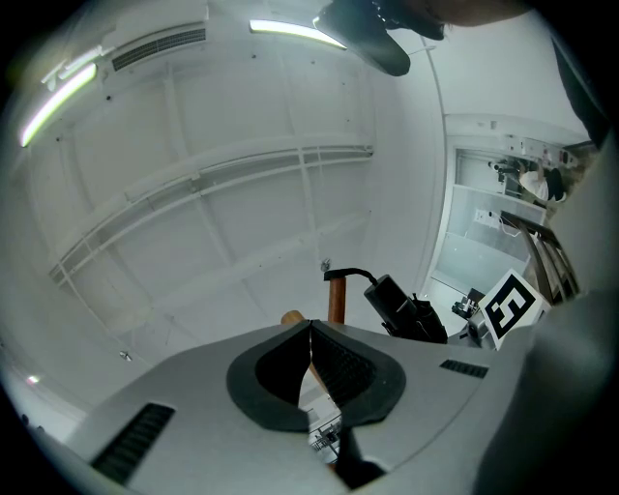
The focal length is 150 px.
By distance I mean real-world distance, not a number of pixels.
Let me check the distance from pixel (294, 218) to pixel (254, 191). Round it.
=> 0.7 meters
Between pixel (217, 227) and pixel (294, 218), which is further from where the shot was taken?
=> pixel (294, 218)
Is pixel (254, 191) less than 3 meters away from where the picture was taken? True or false?
=> true
